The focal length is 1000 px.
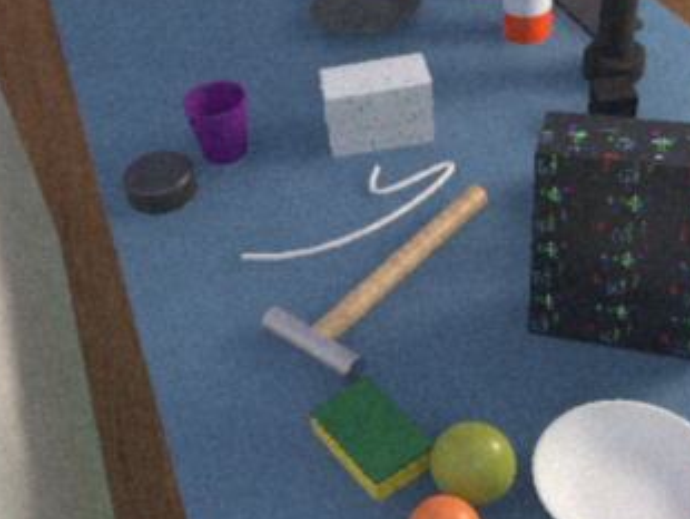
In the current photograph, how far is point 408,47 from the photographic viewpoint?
134.3cm

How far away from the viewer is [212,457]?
34.78 inches

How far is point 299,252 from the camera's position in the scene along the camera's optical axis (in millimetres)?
1060

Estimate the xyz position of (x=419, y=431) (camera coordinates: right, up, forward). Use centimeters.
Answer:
(6.2, -14.5, 84.9)

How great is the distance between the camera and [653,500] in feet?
2.665

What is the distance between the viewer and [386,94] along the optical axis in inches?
44.62

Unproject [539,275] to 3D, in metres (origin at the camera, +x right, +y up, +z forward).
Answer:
(0.171, -0.014, 0.899)

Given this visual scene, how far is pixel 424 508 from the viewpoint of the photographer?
0.769m

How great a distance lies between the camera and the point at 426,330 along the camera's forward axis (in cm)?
97.1

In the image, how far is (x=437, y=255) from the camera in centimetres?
104.6

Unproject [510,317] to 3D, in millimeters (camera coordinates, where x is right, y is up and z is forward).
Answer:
(158, -56, 973)

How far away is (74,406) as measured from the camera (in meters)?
1.499
